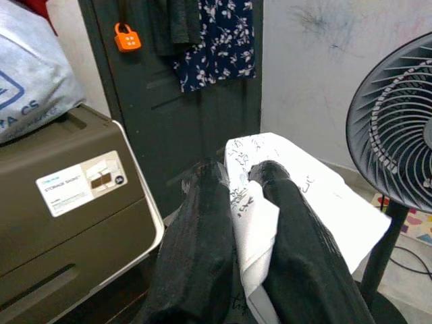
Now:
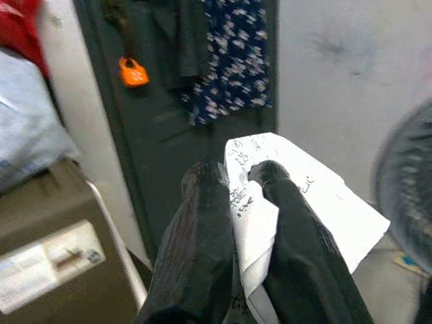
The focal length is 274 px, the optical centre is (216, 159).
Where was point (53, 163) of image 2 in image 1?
[71, 108]
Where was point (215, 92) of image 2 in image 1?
[203, 61]
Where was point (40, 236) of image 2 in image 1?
[77, 158]
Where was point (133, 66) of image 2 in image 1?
[126, 31]
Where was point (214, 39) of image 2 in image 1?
[202, 7]
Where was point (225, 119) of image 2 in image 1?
[213, 87]
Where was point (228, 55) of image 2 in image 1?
[216, 24]
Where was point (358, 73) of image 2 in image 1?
[335, 45]
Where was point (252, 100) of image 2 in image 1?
[237, 70]
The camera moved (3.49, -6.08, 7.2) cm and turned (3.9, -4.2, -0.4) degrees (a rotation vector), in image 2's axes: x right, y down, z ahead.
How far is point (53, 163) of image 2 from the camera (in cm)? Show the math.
In image 1: (71, 108)
Lens distortion: small
Corrected for the turn = (71, 108) rotated by (-3.9, 4.2, 0.4) degrees = (97, 128)
Parallax in x = 97 − 53 = 44 px
Pixels from centre = 97 − 216 = -119 px
Depth = (focal length × move right − pixels from centre × move ahead) ÷ parallax = (274 × 3.49 − (-119) × 7.2) ÷ 44 = (956.26 − (-856.8)) ÷ 44 = 1813.06 ÷ 44 = 41.2 cm
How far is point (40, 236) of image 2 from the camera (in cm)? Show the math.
In image 1: (77, 158)
Lens distortion: small
Corrected for the turn = (77, 158) rotated by (-3.9, 4.2, 0.4) degrees = (101, 176)
Parallax in x = 101 − 40 = 61 px
Pixels from centre = 101 − 216 = -115 px
Depth = (focal length × move right − pixels from centre × move ahead) ÷ parallax = (274 × 3.49 − (-115) × 7.2) ÷ 61 = (956.26 − (-828)) ÷ 61 = 1784.26 ÷ 61 = 29.3 cm
